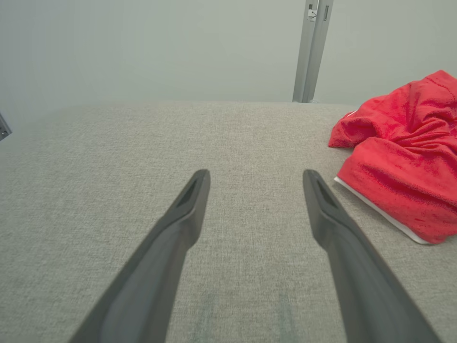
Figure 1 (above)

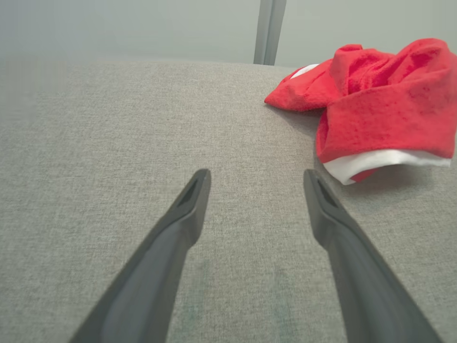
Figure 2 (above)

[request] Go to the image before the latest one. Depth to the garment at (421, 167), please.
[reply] The garment at (421, 167) sits about 18.1 centimetres away.
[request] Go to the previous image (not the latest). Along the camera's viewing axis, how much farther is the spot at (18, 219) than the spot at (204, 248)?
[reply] Roughly 3.0 centimetres.
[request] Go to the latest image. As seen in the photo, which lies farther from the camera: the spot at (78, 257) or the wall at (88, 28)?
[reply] The wall at (88, 28) is more distant.
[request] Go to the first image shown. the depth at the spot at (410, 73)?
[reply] About 64.3 centimetres from the camera.
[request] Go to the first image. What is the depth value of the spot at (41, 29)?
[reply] Roughly 61.6 centimetres.
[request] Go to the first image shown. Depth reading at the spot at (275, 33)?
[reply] I'd estimate 60.2 centimetres.
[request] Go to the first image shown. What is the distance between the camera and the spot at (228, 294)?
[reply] The camera is 16.0 centimetres from the spot at (228, 294).
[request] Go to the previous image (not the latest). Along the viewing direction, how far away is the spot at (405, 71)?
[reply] 64.1 centimetres.
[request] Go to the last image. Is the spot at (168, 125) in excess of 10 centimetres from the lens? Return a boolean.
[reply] true
